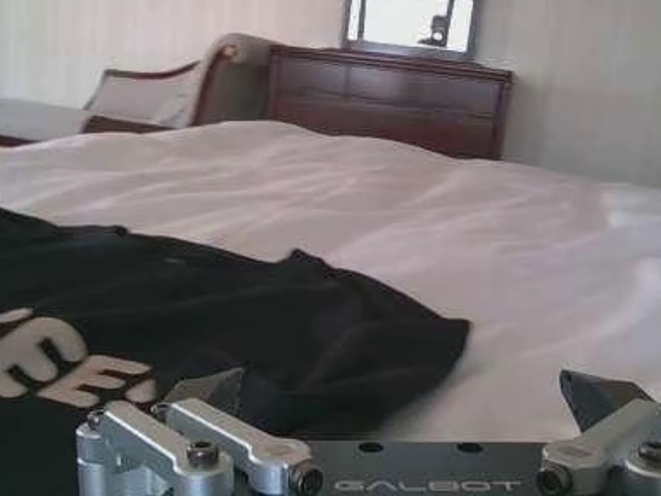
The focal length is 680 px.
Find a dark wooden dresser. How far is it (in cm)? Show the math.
Position in the image: (439, 106)
Edge pixels: (271, 89), (504, 114)
Apparent span = √((504 − 271)² + (114 − 89)²) = 234 px
True span ≈ 112.5 cm
Depth = focal length × true span ÷ apparent span = 680 × 112.5 ÷ 234 = 326.9 cm
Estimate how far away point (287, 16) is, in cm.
371.0
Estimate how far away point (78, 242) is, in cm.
52.9
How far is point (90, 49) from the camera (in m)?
4.01
